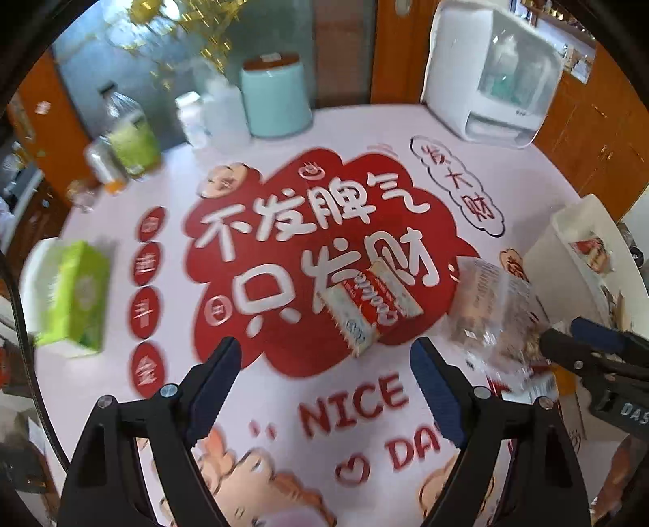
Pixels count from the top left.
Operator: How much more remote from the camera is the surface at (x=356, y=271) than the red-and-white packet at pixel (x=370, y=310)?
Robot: Around 3.6 cm, I think.
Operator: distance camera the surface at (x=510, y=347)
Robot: Roughly 16.2 cm from the viewpoint.
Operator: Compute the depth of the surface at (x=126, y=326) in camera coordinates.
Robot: About 21.8 cm.
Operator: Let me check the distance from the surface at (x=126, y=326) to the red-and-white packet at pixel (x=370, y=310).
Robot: My estimate is 26.9 cm.
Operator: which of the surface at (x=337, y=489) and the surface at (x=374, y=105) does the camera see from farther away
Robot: I'd go with the surface at (x=374, y=105).
